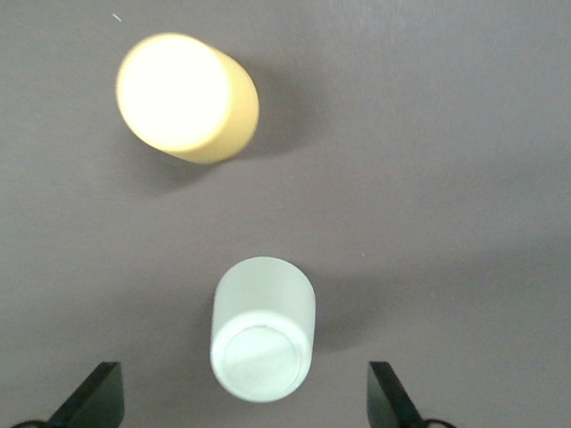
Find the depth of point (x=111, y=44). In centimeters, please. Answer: 27.9 cm
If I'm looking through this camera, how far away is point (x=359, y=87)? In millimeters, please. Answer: 291 mm
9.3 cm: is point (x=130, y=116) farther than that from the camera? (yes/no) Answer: Yes
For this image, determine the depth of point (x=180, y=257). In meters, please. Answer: 0.305 m
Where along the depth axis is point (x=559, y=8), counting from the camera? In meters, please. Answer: 0.289 m
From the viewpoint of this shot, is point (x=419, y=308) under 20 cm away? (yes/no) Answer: No
